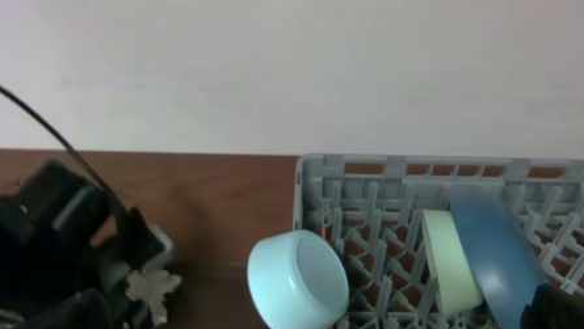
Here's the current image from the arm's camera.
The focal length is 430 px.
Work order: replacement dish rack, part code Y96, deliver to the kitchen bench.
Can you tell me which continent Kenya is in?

Kenya is in Africa.

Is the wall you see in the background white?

Yes, the wall is white.

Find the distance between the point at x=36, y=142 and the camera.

80.8 centimetres

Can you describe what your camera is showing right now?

A grey plastic rack holding a few items, including a pale rounded cup or bowl and a blue item, stands on a brown surface in front of a white wall, with dark gripper parts at the left.

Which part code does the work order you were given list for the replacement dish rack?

Part code Y96

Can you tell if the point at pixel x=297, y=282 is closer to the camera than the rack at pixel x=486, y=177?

yep

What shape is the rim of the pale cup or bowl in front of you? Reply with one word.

Round

